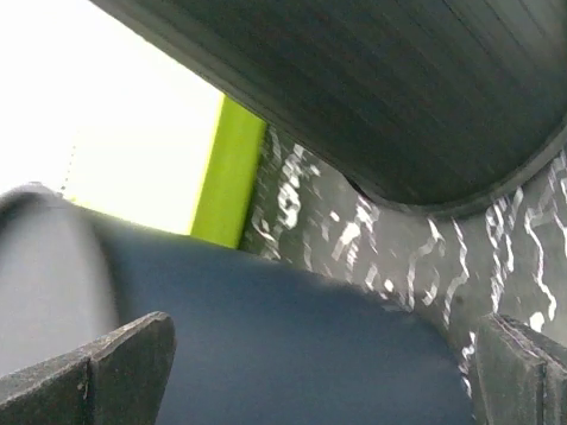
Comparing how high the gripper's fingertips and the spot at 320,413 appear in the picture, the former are higher.
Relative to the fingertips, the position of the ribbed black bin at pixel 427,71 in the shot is higher.
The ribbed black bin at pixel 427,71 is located 17cm from the end effector's fingertips.
